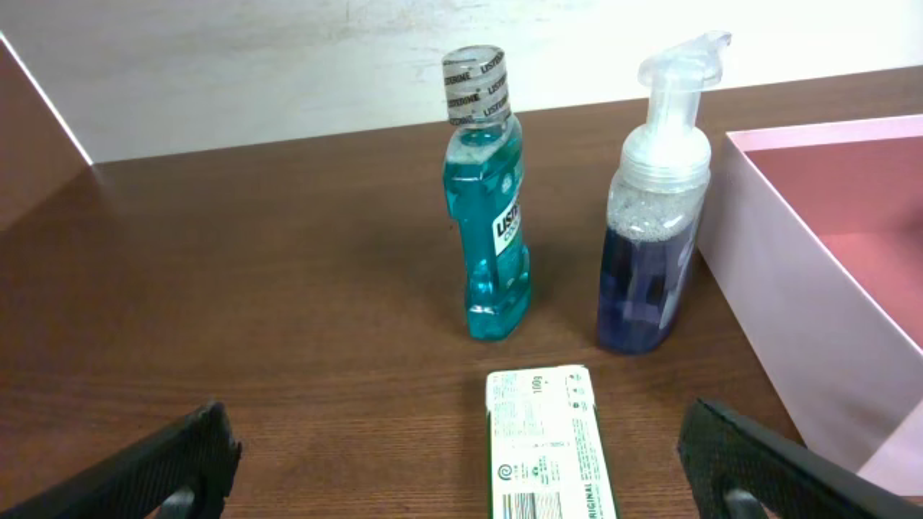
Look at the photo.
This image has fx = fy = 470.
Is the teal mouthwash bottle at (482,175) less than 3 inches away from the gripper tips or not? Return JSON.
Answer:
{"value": false}
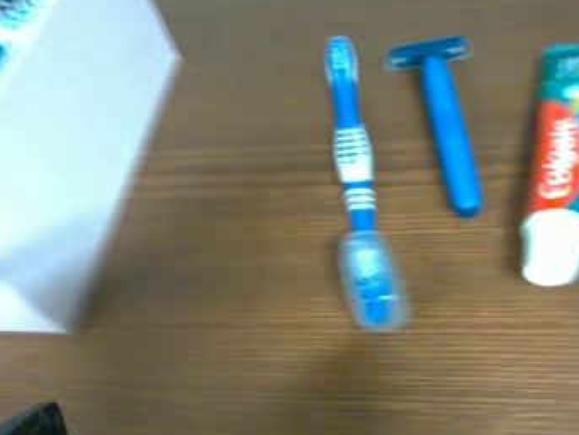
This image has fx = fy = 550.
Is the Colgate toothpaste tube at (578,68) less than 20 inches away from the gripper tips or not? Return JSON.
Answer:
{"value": true}
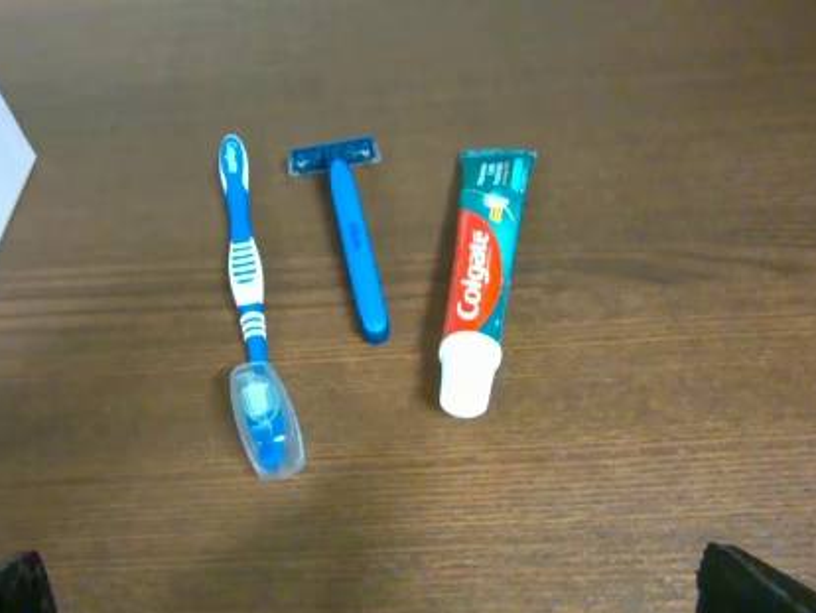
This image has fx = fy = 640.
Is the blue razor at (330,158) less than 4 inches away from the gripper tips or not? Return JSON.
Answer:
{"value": false}
